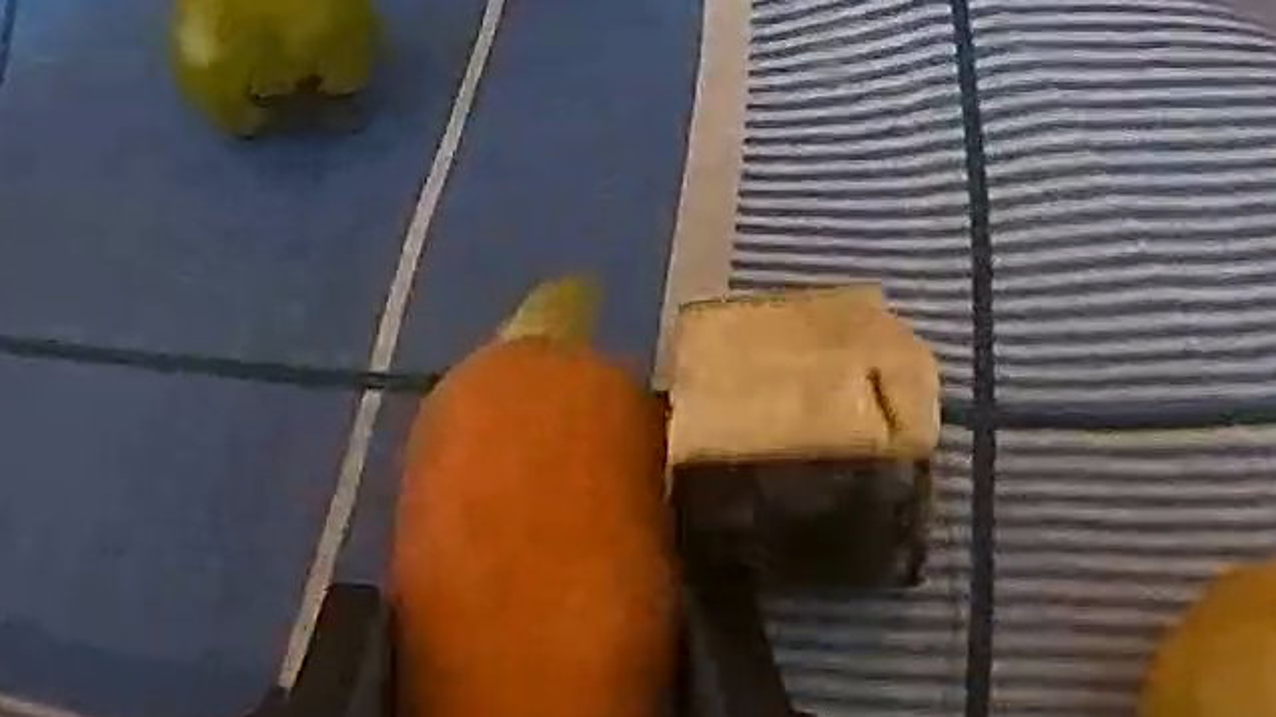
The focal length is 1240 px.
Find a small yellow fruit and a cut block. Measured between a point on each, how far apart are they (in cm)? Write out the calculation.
Small yellow fruit: at (1260, 675), depth ≈ 9.5 cm
Cut block: at (800, 425), depth ≈ 11.2 cm
Offset across the image ≈ 4.7 cm
Depth offset = 11.2 − 9.5 = 1.7 cm
Total distance = √(offset across the image² + depth offset²) = √(4.7² + 1.7²) = 5.0 cm
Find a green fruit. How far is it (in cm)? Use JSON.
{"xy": [277, 33], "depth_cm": 17.9}
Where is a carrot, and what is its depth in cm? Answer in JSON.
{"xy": [533, 693], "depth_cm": 10.6}
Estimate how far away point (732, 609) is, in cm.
11.1
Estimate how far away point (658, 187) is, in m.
0.170
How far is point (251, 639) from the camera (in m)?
0.139
